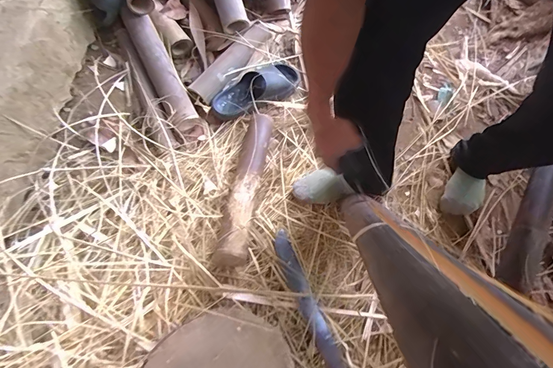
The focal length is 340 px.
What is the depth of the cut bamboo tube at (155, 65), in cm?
95.1
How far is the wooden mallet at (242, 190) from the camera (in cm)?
81.8
